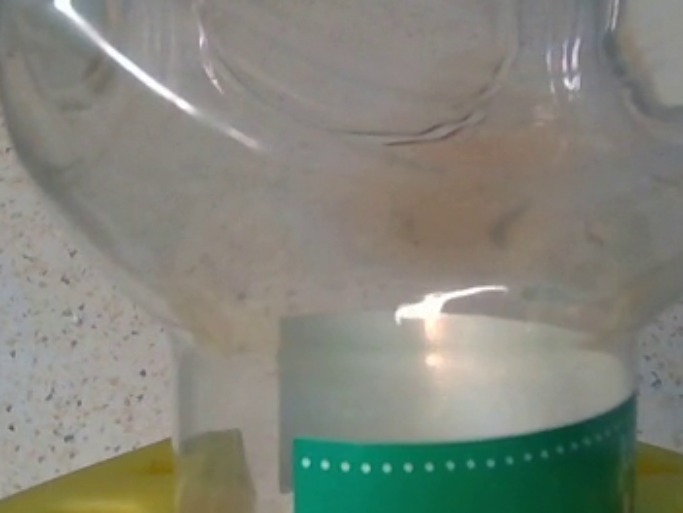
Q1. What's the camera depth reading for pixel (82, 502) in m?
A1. 0.075 meters

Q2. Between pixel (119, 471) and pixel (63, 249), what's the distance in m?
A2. 0.275 meters

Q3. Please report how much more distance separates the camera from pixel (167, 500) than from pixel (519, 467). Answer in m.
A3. 0.022 meters

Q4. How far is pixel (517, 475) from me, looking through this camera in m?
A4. 0.053 meters

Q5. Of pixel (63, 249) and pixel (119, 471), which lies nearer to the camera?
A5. pixel (119, 471)

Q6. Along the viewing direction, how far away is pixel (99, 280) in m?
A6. 0.327 meters

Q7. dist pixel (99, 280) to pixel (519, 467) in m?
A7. 0.296 meters

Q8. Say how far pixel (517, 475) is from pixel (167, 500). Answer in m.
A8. 0.037 meters

